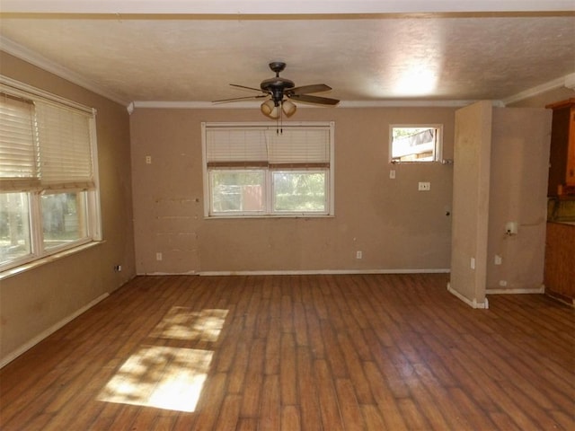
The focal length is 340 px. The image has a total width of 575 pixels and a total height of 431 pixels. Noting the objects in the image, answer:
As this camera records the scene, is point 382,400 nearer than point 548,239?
Yes

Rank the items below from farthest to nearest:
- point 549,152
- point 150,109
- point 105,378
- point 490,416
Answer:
point 150,109, point 549,152, point 105,378, point 490,416

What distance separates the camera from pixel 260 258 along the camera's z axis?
216 inches

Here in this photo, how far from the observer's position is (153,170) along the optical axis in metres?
5.34

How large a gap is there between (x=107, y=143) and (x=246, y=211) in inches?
86.1

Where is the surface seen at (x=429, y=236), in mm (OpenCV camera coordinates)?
(2321, 344, 5504)

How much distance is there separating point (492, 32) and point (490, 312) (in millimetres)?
2859

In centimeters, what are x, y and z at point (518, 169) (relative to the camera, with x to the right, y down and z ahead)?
(288, -58, 420)

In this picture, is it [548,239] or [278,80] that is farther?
[548,239]

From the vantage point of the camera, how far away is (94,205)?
430 centimetres

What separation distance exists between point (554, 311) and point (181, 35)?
4.80 m

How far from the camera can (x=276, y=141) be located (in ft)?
17.4

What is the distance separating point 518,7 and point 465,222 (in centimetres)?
275

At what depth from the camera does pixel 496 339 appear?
10.4 feet

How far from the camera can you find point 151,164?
5.32 m

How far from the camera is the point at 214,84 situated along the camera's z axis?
427 centimetres

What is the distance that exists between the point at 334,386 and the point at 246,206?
344 centimetres

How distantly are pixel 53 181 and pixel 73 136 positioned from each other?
0.66 metres

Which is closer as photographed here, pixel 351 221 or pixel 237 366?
pixel 237 366

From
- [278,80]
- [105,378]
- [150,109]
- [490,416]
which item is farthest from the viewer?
[150,109]

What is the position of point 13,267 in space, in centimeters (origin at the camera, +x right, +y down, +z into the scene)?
(-239, 45, 294)

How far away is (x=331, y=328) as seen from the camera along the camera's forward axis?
3469 millimetres

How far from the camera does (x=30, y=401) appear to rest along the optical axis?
91.4 inches
